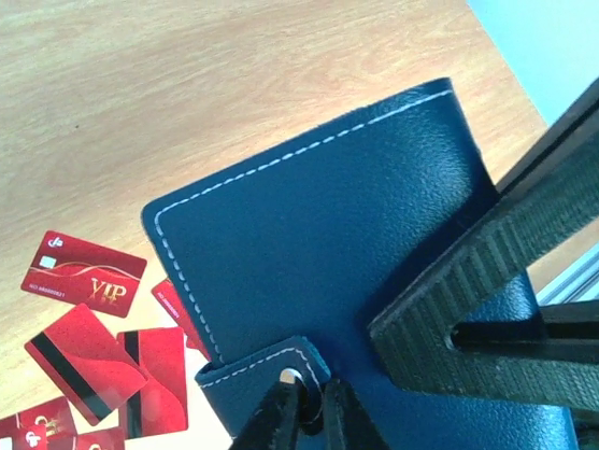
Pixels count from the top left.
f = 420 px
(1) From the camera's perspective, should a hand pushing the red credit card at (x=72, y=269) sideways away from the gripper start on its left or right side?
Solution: Right
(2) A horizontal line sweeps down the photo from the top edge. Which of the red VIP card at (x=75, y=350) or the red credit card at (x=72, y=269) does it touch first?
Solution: The red credit card
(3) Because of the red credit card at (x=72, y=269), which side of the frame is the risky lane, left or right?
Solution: Left
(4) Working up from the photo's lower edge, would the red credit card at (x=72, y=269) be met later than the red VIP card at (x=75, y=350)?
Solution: Yes
